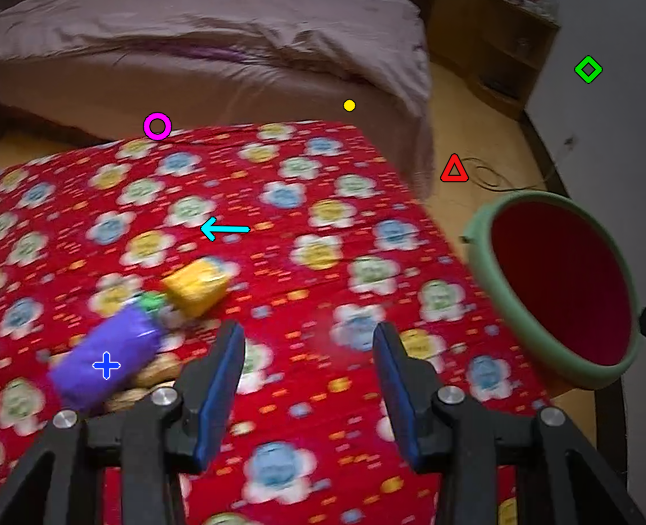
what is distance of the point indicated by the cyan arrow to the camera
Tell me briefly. 27.9 centimeters from the camera.
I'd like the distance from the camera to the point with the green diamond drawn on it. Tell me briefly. It's 122.8 centimeters away.
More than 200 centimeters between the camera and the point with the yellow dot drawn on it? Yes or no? No
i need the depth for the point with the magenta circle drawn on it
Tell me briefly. The point with the magenta circle drawn on it sits about 92.1 centimeters away.
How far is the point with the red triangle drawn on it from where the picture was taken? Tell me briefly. About 150.1 centimeters from the camera.
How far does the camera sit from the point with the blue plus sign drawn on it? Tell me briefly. Looks like 16.7 centimeters.
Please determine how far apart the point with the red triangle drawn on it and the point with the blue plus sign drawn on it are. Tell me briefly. About 159.8 centimeters, straight-line.
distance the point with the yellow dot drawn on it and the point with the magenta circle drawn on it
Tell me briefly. About 58.4 centimeters, straight-line.
